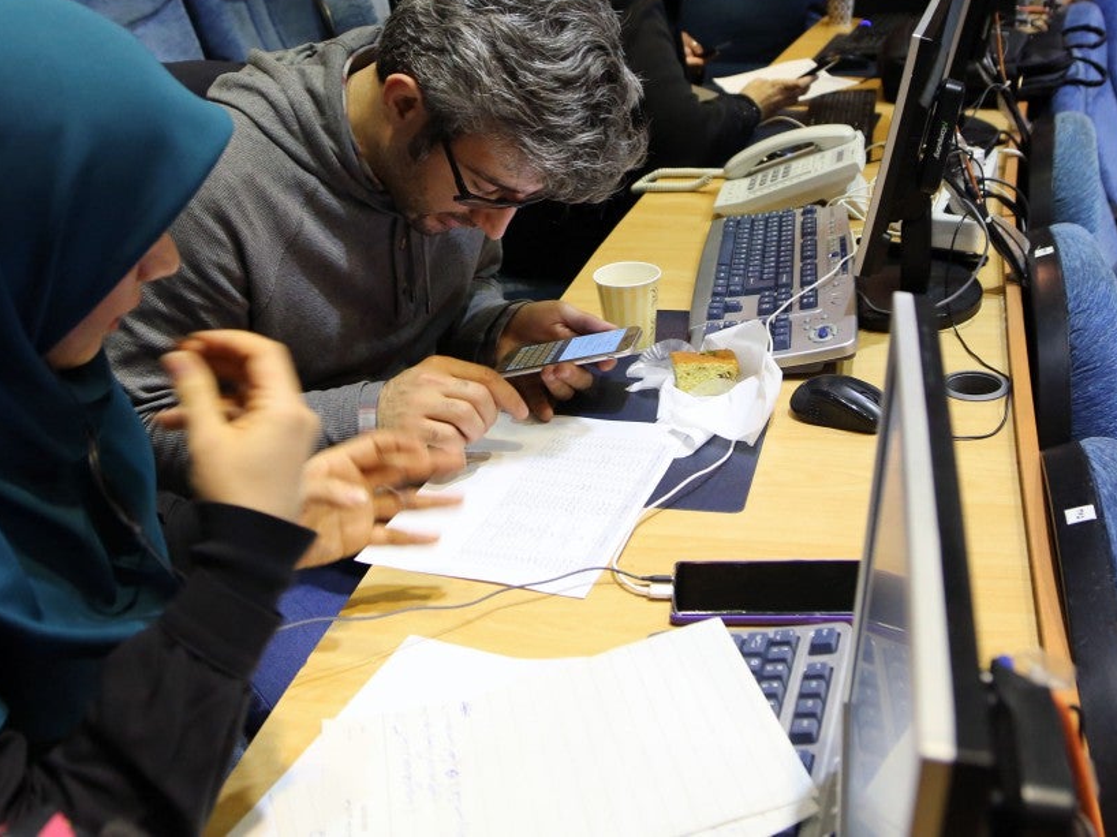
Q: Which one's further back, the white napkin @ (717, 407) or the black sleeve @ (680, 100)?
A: the black sleeve
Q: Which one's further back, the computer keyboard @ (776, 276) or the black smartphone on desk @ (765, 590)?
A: the computer keyboard
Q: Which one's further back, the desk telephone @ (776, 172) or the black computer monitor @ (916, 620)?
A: the desk telephone
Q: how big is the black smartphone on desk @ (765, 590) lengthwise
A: about 14.3 cm
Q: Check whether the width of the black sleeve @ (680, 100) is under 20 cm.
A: yes
